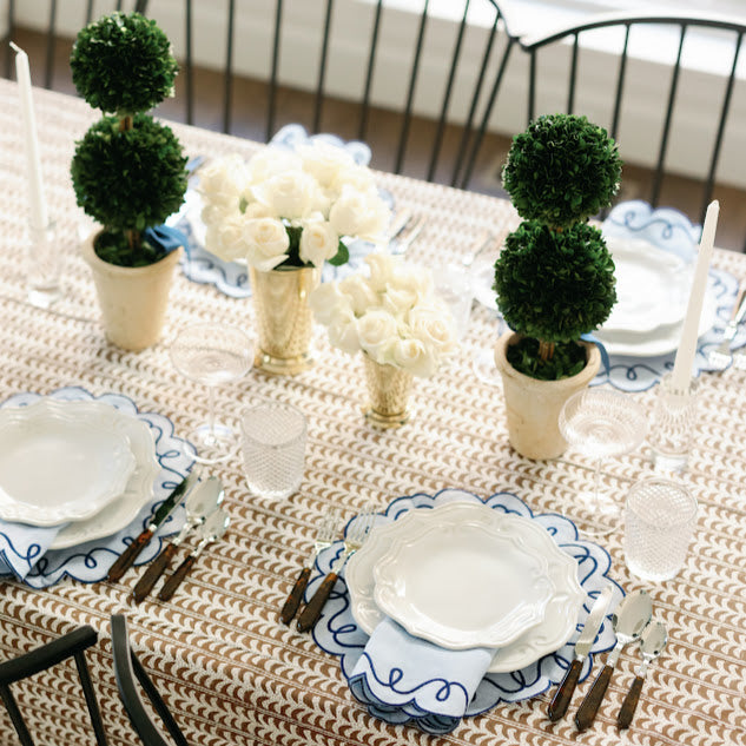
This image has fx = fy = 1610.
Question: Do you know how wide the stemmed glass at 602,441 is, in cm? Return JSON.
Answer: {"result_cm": 9.0}

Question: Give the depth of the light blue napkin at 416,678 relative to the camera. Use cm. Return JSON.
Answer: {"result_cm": 170.5}

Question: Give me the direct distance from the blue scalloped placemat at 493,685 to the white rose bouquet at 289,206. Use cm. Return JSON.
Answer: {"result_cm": 62.1}

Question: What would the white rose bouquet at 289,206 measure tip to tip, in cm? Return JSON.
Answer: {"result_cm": 22.1}

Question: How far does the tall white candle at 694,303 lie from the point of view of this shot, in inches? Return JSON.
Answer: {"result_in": 76.1}

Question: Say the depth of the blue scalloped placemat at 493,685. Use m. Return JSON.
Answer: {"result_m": 1.729}

